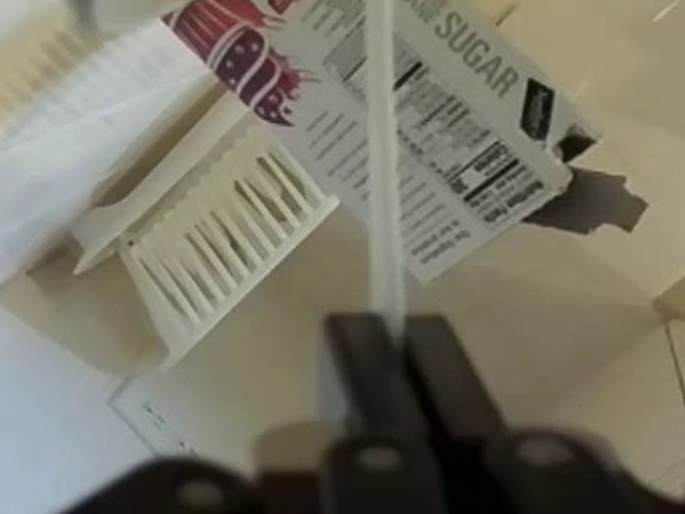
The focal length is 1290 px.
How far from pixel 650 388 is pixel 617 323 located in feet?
0.500

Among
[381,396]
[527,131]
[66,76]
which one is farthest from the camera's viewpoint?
[66,76]

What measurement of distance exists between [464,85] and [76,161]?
349 mm

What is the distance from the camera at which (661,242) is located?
1.375 metres

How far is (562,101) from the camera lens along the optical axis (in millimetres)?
505

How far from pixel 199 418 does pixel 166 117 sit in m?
0.315

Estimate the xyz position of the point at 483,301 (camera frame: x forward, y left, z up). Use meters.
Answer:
(1.438, -0.148, -0.049)

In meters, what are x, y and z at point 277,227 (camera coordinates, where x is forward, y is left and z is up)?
(1.064, 0.055, 0.024)

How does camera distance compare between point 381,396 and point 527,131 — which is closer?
point 381,396

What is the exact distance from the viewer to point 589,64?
135.1 cm

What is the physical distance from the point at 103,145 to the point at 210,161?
279 millimetres

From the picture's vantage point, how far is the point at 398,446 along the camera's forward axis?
131mm

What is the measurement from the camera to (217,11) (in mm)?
524

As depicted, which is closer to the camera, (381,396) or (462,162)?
(381,396)

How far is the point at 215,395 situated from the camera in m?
1.189

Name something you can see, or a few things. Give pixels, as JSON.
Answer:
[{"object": "white plastic spoon", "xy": [379, 25]}]

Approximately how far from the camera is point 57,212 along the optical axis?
0.890 metres

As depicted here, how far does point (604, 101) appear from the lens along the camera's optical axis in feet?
4.446
